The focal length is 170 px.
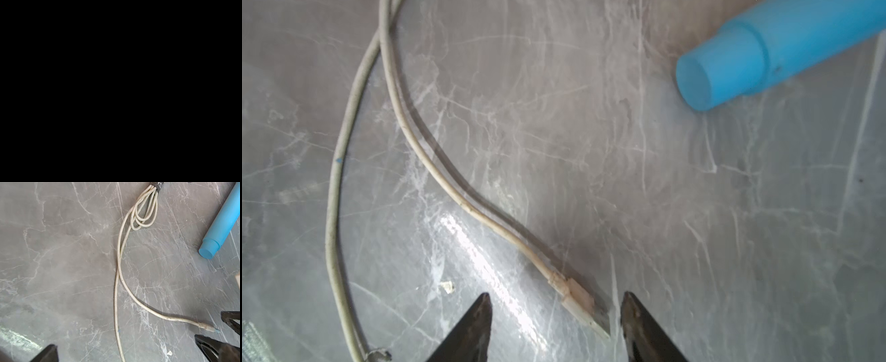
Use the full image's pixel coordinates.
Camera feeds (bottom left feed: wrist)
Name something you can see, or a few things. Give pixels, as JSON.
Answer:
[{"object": "off-white charging cable", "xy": [117, 271]}]

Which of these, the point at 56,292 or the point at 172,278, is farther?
the point at 172,278

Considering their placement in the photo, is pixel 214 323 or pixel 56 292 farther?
pixel 214 323

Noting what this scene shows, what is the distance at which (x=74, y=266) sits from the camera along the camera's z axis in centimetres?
22.6

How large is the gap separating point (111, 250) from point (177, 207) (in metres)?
0.14

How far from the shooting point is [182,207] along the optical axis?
281 millimetres

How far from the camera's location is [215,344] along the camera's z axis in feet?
0.62

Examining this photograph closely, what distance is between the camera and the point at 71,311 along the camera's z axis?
0.22 m

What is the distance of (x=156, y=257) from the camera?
0.845ft

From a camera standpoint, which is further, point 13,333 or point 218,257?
point 218,257

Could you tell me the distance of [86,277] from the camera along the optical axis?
9.02 inches

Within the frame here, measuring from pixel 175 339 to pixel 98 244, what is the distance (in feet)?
0.56

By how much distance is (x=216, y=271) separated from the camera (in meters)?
0.28

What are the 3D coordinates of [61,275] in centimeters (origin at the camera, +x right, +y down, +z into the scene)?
(-7.1, 0.3, 22.2)

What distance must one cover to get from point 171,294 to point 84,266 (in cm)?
13.4

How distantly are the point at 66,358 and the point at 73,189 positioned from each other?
0.661 ft

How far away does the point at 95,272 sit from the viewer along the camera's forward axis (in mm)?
232

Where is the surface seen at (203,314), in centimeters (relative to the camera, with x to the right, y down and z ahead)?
(13.7, 6.5, 26.8)
